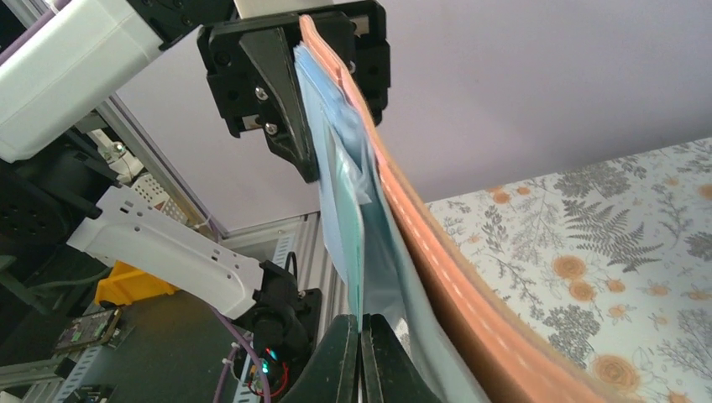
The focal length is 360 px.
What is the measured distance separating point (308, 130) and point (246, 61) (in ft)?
0.23

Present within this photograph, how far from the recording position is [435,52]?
552 millimetres

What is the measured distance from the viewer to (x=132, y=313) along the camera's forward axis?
0.72m

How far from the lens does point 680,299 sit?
0.42 metres

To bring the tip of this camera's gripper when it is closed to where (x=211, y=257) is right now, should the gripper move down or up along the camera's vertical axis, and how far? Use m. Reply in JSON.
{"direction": "down", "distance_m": 0.026}

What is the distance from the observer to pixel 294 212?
31.08 inches

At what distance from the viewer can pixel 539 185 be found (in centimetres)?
62.8

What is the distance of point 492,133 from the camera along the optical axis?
63.5 centimetres

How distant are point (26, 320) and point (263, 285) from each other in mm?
1986

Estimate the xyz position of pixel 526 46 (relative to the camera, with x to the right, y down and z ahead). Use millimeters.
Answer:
(257, -240, 543)

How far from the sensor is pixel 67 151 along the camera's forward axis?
1.107 ft

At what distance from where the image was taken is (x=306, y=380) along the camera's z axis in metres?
0.06

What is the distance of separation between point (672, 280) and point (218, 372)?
2.076 ft

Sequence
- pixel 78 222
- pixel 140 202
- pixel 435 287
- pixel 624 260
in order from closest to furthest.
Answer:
pixel 435 287 → pixel 78 222 → pixel 140 202 → pixel 624 260

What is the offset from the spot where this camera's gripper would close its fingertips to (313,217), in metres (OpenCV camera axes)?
(-0.096, -0.007, 0.682)

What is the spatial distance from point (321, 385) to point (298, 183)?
2.270 feet

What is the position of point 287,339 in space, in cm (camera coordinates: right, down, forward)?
(-9.4, 18.0, 48.0)

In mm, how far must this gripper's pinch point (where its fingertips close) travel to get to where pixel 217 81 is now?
159

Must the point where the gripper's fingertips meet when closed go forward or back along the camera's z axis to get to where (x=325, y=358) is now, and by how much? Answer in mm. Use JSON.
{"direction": "back", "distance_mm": 28}

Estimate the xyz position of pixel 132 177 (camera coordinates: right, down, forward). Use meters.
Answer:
(-0.747, -0.090, 1.186)

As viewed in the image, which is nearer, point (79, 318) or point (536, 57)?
point (536, 57)

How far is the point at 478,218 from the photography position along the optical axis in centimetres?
62.0

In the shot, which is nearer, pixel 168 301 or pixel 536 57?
pixel 536 57

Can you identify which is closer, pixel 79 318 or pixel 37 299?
pixel 79 318

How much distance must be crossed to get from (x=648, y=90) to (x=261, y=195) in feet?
2.35

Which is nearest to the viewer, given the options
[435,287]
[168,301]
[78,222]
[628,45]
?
[435,287]

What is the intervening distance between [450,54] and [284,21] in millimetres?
439
